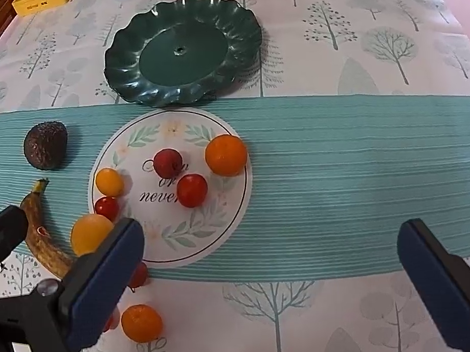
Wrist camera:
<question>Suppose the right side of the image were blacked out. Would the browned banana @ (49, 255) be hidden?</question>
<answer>no</answer>
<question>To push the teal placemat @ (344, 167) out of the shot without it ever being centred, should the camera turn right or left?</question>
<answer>left</answer>
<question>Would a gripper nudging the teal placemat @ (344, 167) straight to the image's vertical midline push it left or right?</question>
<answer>left</answer>
